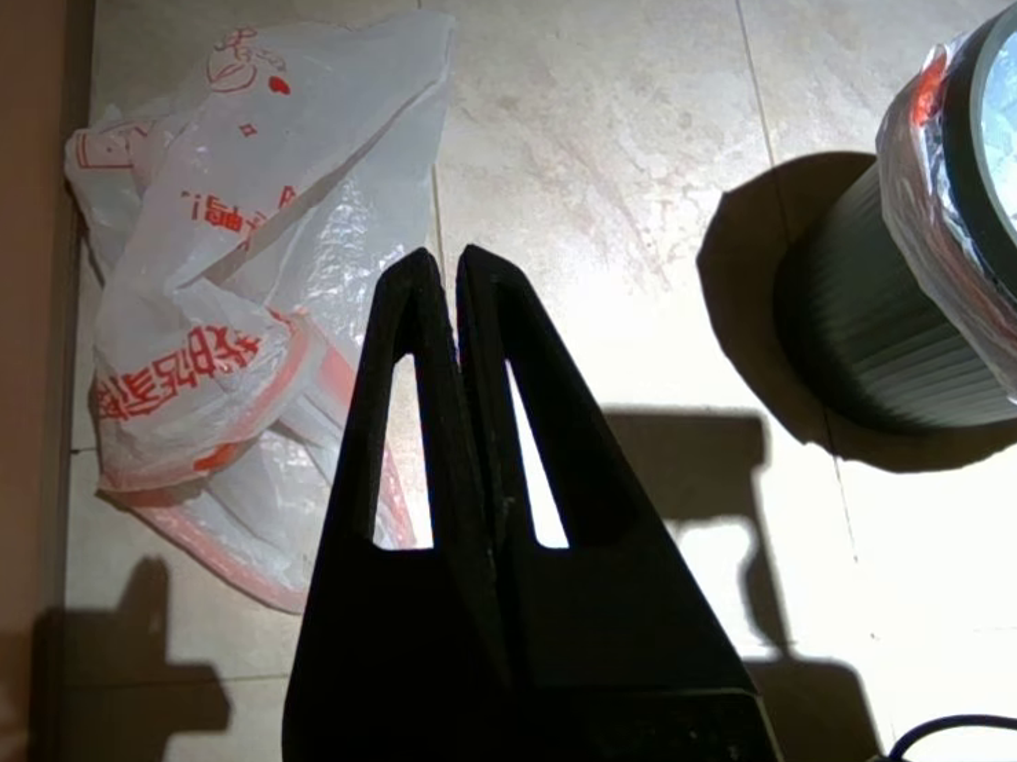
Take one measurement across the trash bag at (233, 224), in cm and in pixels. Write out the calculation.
Physical size ≈ 39.3 cm
Edges: (138, 513), (300, 25)
Size in pixels = √((300 − 138)² + (513 − 25)²) = 514 px
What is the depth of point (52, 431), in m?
0.705
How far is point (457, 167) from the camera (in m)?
0.872
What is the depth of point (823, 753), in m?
0.688
